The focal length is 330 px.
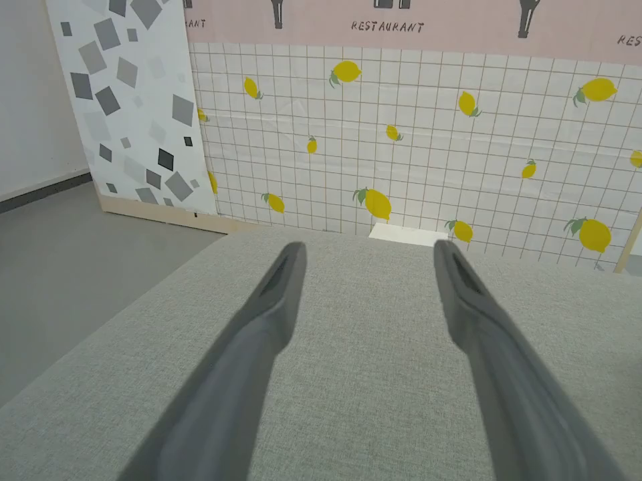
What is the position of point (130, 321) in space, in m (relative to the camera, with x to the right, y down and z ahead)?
(-0.181, 0.077, 0.334)

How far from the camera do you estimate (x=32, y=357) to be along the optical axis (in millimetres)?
818

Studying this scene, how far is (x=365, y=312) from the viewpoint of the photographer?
1.068ft

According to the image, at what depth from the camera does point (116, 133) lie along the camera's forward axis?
3.966 ft

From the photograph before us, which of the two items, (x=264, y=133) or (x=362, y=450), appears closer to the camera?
(x=362, y=450)

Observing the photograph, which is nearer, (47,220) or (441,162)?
(441,162)

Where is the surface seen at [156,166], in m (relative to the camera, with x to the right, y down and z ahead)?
(-0.582, -0.264, 1.217)

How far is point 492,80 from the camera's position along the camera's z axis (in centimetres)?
72.9

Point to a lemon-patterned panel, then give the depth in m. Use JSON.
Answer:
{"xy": [439, 147], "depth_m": 0.845}

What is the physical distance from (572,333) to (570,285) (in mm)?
96

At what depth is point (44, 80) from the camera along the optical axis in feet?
4.84

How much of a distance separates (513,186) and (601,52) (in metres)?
0.35

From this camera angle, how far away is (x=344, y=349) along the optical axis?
28.5 cm

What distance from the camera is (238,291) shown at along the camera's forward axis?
1.200ft

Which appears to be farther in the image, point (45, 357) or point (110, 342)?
point (45, 357)

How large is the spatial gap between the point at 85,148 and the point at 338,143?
0.99 meters

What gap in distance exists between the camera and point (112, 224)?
138.2 cm

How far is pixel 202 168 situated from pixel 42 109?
3.166ft
